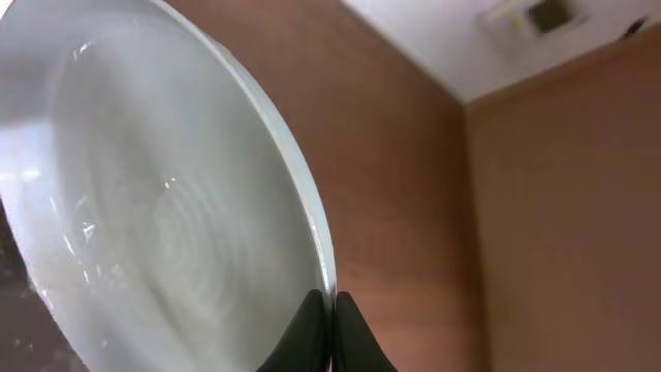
**what depth is pixel (x=345, y=68) at
A) 49 cm B) 90 cm**
A

**what depth is pixel (x=253, y=25) at
A) 61 cm B) 39 cm**
B

**what depth is pixel (x=375, y=265) at
A) 44 cm B) 61 cm C) 22 cm D) 31 cm**
A

**what depth is pixel (x=585, y=18) at
A) 12 cm B) 6 cm C) 25 cm D) 53 cm**
D

**what depth is pixel (x=266, y=338) at
A) 21 cm B) 12 cm**
B

**what depth is pixel (x=628, y=175) at
A) 53 cm B) 92 cm C) 31 cm**
A

**Depth reading at pixel (x=191, y=299)?
A) 24 cm B) 14 cm C) 8 cm**
B

